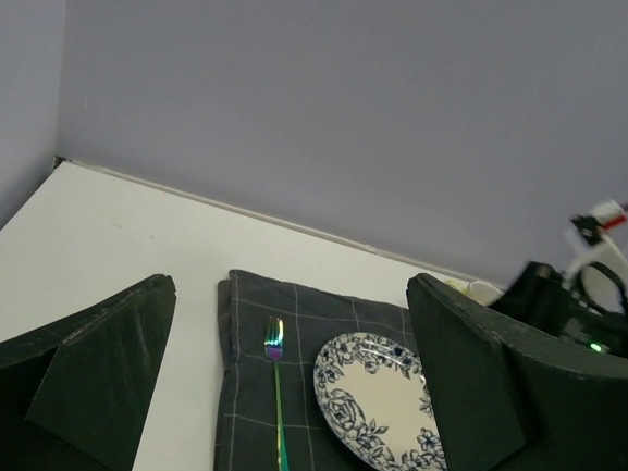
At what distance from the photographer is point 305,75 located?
695mm

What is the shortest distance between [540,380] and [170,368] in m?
0.49

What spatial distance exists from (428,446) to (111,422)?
1.727 ft

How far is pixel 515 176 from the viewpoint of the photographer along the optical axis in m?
0.84

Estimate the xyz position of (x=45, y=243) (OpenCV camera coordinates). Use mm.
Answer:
(-361, 10, 562)

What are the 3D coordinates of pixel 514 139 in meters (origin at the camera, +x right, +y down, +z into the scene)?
(0.372, -0.178, 0.791)

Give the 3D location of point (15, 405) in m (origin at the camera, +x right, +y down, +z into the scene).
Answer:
(-0.050, 0.028, 0.069)

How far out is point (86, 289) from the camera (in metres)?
0.53

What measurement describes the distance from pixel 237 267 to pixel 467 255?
20.93 inches

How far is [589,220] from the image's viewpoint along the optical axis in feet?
1.20

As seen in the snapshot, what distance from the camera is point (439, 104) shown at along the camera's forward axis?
0.74 metres

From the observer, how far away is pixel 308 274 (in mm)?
740

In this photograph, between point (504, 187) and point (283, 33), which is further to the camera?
point (504, 187)

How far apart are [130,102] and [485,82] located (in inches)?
23.66

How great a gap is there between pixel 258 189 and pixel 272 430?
457mm

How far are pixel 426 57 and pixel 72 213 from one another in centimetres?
60.6

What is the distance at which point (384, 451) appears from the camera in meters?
0.51

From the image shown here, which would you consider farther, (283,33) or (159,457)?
(283,33)

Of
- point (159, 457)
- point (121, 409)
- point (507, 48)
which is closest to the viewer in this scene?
point (121, 409)

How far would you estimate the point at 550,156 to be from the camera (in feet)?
2.68

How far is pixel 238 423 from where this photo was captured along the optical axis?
1.517 feet

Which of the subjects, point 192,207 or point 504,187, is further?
point 504,187

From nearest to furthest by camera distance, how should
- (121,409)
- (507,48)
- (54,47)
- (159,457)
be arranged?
(121,409), (159,457), (54,47), (507,48)
